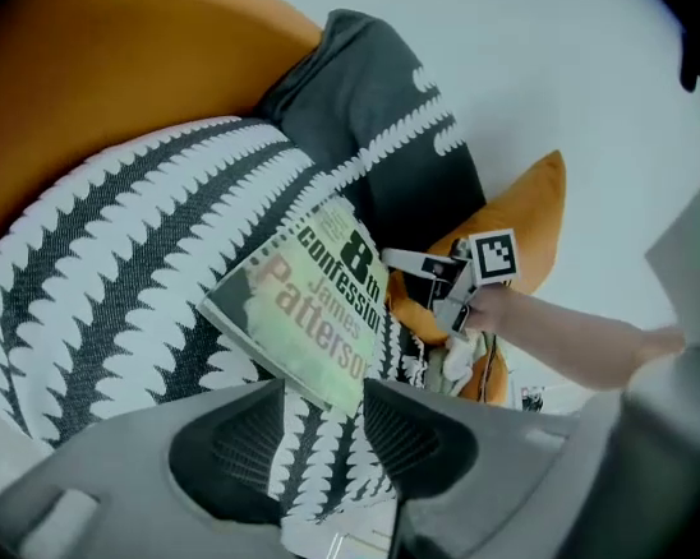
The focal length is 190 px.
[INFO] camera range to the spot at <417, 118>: 31.9 centimeters
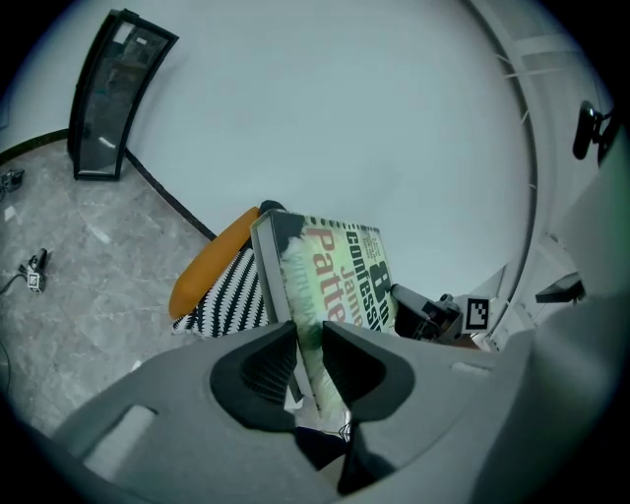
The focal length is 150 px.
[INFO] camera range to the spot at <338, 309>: 13.1 centimeters
